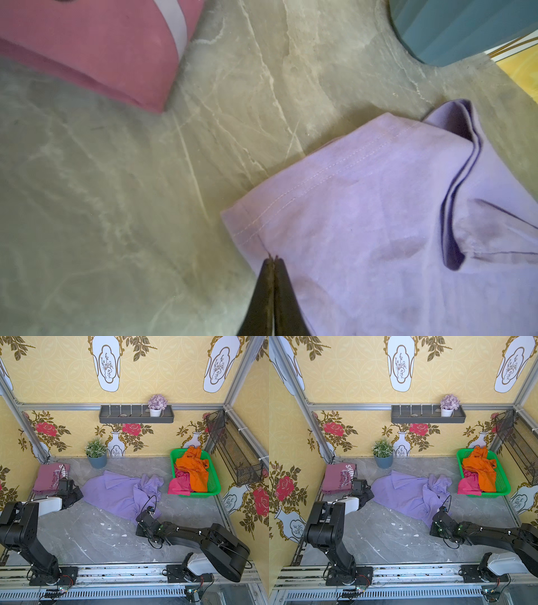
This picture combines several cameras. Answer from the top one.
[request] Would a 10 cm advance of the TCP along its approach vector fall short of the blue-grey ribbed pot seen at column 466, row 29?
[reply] Yep.
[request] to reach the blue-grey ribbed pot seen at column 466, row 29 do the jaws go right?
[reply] Yep.
